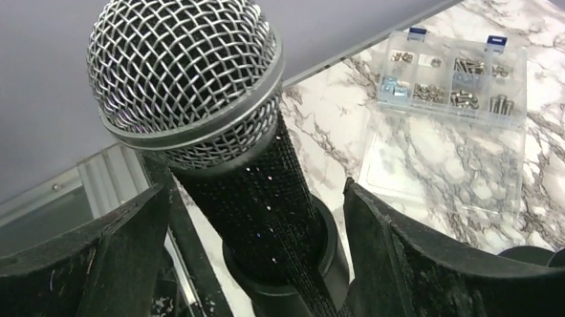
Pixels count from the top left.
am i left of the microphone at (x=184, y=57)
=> No.
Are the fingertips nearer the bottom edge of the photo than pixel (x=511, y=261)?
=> No.
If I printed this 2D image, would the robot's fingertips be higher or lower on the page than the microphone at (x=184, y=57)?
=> Lower.
